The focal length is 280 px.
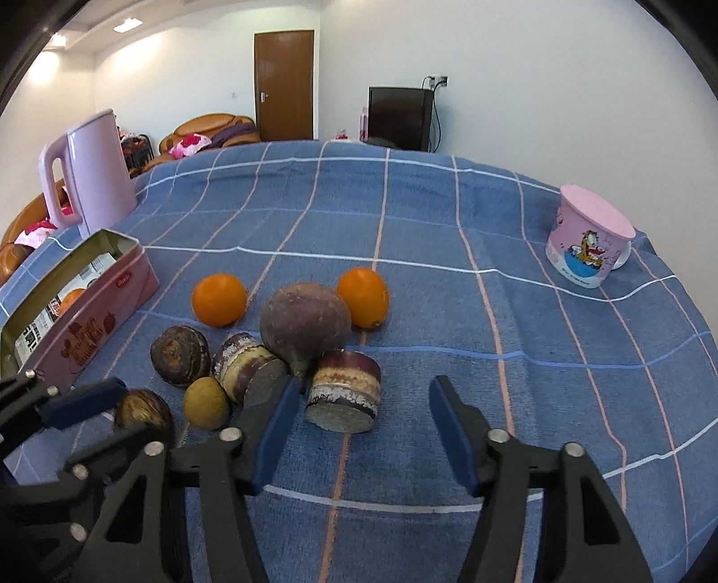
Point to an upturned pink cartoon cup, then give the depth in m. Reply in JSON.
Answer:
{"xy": [588, 237], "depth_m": 0.197}

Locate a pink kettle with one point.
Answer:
(99,174)

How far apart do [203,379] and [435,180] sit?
31.8cm

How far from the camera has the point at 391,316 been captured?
185 millimetres

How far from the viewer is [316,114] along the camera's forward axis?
343.7 centimetres

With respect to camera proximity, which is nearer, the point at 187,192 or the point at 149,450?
the point at 149,450

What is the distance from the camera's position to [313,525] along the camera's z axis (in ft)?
0.305

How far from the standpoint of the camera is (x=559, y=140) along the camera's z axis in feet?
2.265

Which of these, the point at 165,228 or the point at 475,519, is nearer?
the point at 475,519

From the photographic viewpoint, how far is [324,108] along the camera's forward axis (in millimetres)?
3069

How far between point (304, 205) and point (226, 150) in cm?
20.1

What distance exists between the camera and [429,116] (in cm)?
119.1

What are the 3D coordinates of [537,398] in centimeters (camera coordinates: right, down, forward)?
(10.8, 5.5, 13.9)

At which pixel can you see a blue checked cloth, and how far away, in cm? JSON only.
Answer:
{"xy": [449, 314], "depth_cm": 18.6}

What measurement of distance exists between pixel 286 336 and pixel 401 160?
28.3 centimetres

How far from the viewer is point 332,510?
9.9cm

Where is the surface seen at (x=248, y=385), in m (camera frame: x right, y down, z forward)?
(-0.053, 0.036, 0.118)

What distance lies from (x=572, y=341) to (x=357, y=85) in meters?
2.892

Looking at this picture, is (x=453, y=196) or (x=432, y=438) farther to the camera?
(x=453, y=196)

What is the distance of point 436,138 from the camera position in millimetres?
1356
